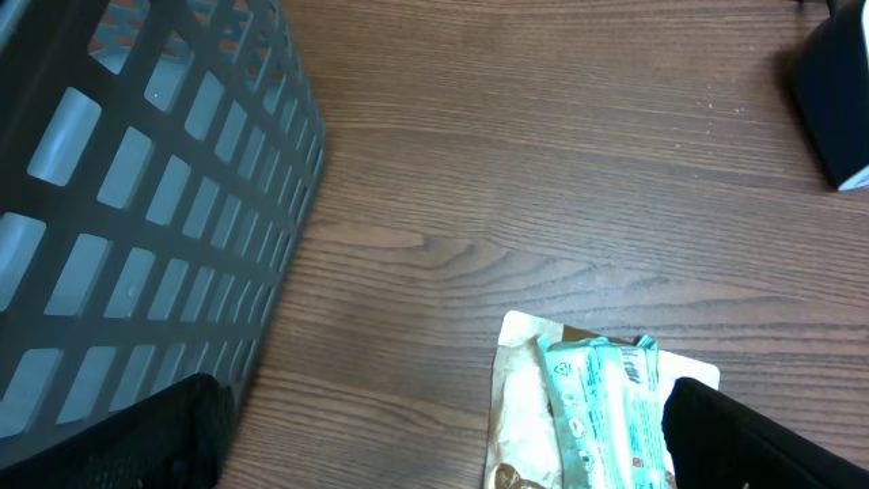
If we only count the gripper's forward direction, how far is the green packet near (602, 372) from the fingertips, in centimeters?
14.9 cm
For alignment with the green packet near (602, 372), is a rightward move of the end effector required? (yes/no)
yes
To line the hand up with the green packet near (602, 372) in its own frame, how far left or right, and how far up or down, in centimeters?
10.8 cm to the right; 12.7 cm down
